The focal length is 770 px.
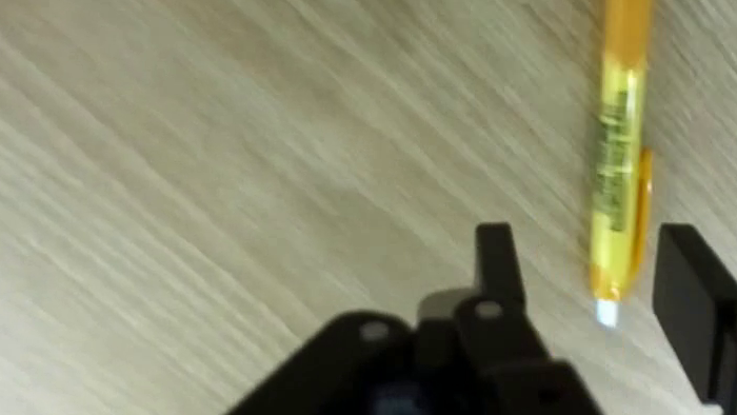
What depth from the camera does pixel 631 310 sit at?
9.22 inches

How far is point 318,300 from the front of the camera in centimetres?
24.5

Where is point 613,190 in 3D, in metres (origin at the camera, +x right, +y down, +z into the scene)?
(0.067, -0.005, 0.206)

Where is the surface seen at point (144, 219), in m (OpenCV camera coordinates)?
(-0.065, 0.003, 0.236)

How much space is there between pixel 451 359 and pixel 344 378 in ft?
0.067

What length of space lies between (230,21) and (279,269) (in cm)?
7.8

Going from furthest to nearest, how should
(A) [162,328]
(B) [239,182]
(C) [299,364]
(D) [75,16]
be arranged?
1. (A) [162,328]
2. (B) [239,182]
3. (D) [75,16]
4. (C) [299,364]

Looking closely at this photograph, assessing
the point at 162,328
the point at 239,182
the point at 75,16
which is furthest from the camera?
the point at 162,328

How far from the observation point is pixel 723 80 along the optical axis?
0.630 ft

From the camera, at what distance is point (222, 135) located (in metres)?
0.218

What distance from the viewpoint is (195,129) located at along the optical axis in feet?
0.714

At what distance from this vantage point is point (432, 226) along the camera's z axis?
0.226 m

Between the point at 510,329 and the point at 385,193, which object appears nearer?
the point at 510,329

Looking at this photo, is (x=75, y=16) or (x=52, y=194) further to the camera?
(x=52, y=194)

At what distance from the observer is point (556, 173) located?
0.212 metres

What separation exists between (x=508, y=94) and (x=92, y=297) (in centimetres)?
14.6

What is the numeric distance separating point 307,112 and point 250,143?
0.78 inches

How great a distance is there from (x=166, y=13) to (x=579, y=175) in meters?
0.118

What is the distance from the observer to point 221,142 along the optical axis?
0.719 feet

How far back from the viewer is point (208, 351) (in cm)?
26.1

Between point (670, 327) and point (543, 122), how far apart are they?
0.233 feet

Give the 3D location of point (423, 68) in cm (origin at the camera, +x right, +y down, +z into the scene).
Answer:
(1.5, -3.6, 20.1)

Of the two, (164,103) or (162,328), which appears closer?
(164,103)
